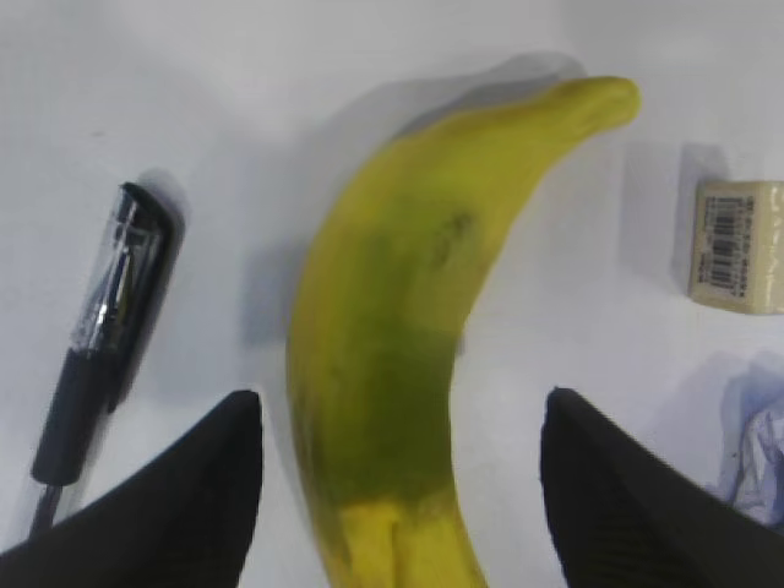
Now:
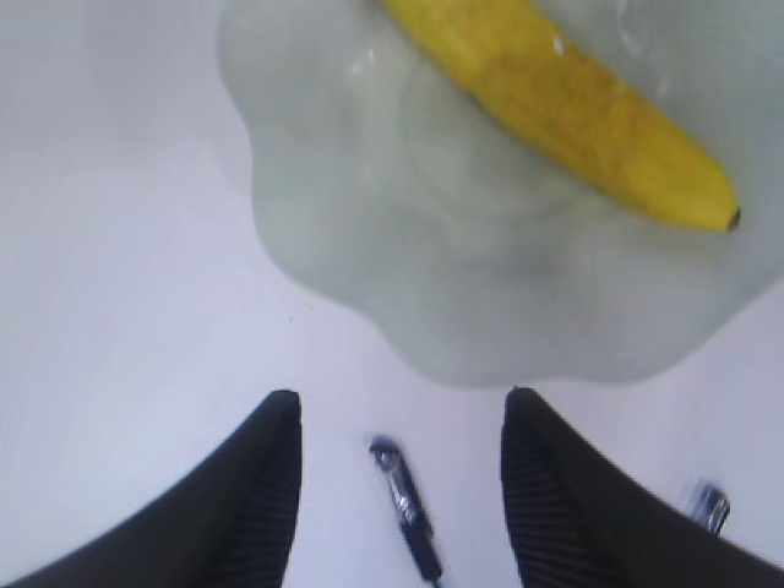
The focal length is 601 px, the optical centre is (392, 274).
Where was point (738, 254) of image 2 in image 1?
out of view
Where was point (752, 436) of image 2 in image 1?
[223, 65]
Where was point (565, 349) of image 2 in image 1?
out of view
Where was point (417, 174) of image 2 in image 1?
out of view
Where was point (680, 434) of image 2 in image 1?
[48, 58]
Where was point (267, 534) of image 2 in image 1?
on the gripper
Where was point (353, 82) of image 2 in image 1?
out of view
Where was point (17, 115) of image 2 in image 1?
out of view
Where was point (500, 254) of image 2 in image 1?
out of view
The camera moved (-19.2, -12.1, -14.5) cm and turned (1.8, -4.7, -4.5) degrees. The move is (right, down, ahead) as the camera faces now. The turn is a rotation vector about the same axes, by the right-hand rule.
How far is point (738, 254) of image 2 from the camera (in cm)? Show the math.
Same point in image 1: out of view, so can't triangulate
Depth ≈ 27.4 cm
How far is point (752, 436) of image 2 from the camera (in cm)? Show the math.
Same point in image 1: (223, 65)
Lens distortion: small
Without the rotation = (223, 65) rotated by (-1.8, 4.7, 4.5) degrees = (292, 79)
Shift in x = 292 - 752 = -460 px
Pixels from centre = 292 - 392 = -100 px
Depth = (focal length × move right - pixels from centre × move ahead) / shift = (601 × (-19.2) - (-100) × (-14.5)) / (-460) = (-11539.2 - 1450) / (-460) = -12989.2 / (-460) = 28.2 cm
